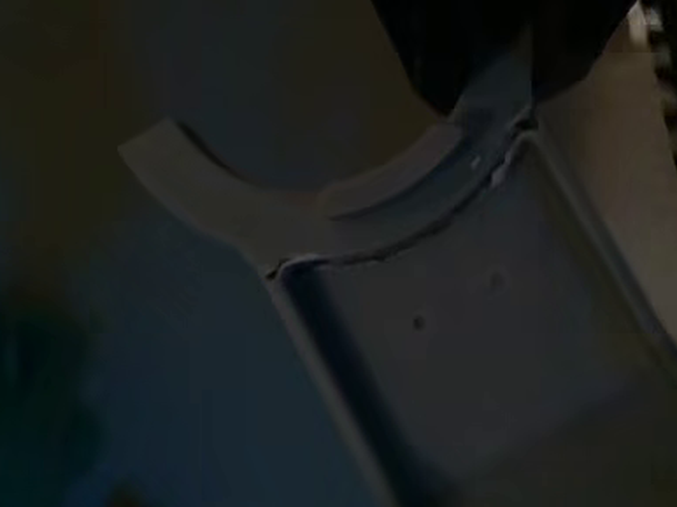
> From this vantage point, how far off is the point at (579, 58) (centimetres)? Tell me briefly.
In camera coordinates, the point at (579, 58) has a depth of 7.8 centimetres.
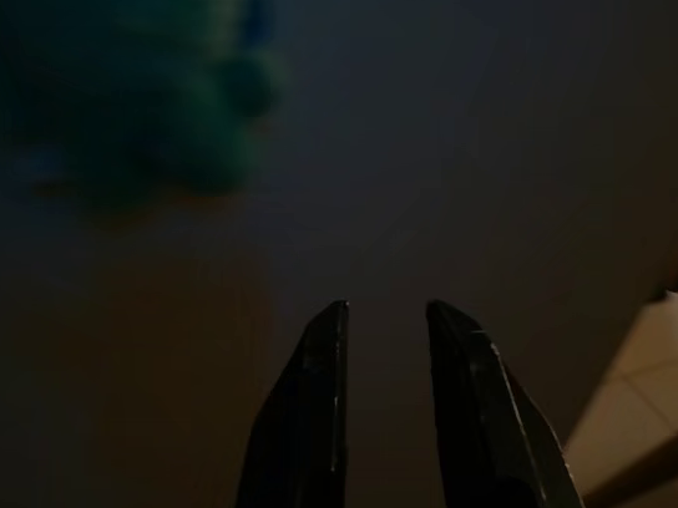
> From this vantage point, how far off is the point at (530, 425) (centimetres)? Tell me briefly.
In camera coordinates, the point at (530, 425) has a depth of 7.4 centimetres.
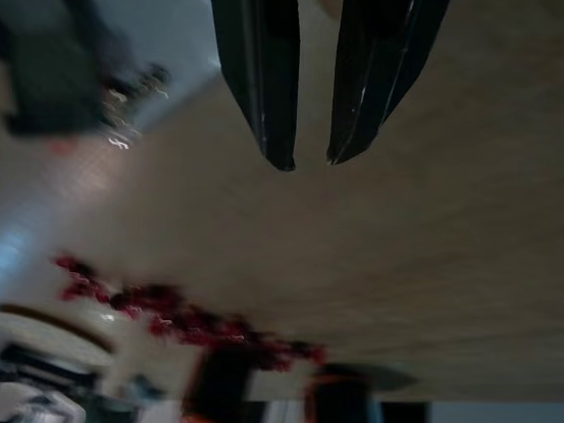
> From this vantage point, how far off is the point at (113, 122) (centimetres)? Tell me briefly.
In camera coordinates, the point at (113, 122) has a depth of 19.9 centimetres.
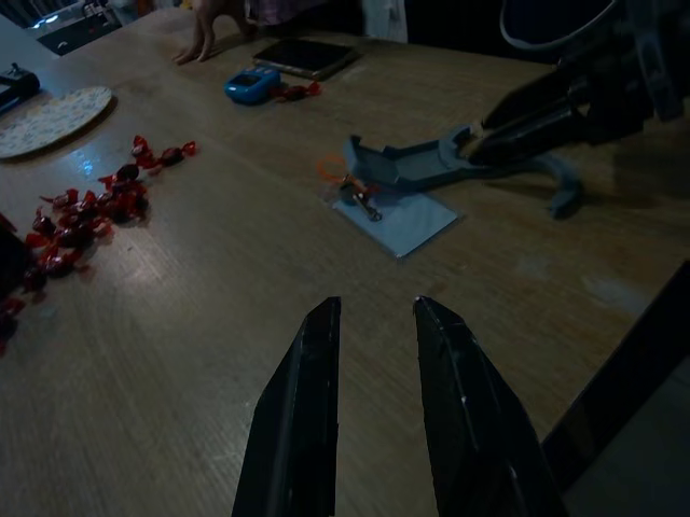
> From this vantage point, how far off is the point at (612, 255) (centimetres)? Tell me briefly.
In camera coordinates, the point at (612, 255) has a depth of 24.9 centimetres.
